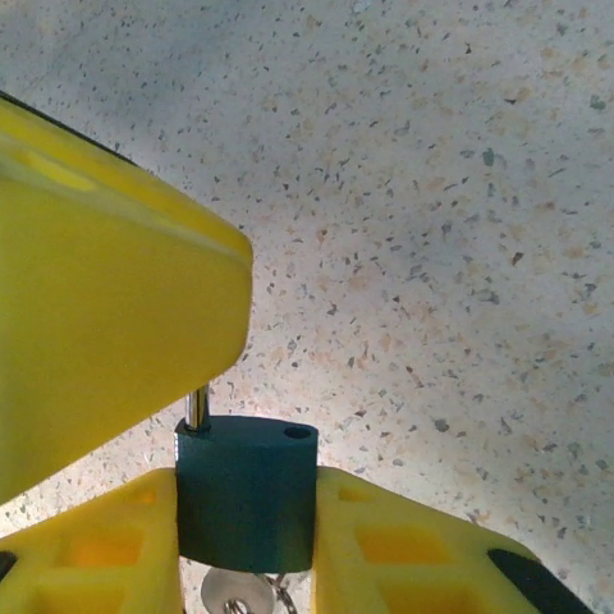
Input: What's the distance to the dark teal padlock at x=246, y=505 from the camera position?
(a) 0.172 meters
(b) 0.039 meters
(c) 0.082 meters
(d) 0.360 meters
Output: c
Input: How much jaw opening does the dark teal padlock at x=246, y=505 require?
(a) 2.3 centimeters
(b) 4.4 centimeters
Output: a
